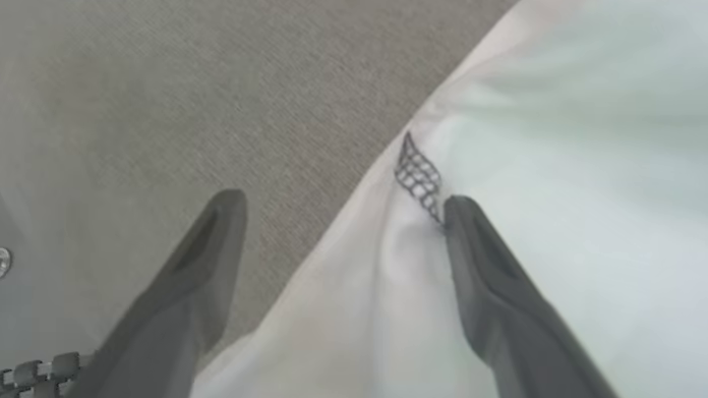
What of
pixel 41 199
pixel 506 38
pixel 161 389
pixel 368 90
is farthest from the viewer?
pixel 41 199

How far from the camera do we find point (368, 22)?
23.2cm

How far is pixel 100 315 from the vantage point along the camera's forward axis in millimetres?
238

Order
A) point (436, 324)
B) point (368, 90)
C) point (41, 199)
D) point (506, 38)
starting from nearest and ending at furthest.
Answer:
point (436, 324)
point (506, 38)
point (368, 90)
point (41, 199)

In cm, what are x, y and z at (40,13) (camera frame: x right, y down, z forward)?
(-21.7, -12.8, 32.6)

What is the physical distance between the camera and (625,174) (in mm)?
158

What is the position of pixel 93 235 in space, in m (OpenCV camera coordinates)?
(-0.134, 0.019, 0.255)

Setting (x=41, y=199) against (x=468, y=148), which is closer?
(x=468, y=148)

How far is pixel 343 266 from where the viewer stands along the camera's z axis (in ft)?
0.506

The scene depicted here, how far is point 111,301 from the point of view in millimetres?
237

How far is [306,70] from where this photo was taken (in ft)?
0.771

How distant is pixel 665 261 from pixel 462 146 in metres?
0.069

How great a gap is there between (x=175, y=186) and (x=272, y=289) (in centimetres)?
7.7

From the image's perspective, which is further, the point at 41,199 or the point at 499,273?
the point at 41,199

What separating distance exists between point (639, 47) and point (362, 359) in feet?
0.412

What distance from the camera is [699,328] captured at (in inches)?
5.90

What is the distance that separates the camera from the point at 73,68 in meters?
0.297

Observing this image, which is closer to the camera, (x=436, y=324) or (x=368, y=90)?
(x=436, y=324)

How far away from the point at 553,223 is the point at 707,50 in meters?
0.071

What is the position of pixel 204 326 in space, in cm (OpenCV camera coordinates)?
(-2.4, 2.1, 8.3)

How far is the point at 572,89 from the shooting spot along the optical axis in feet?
0.515

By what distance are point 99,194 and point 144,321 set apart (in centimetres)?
21.5

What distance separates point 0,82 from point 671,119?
37.8cm
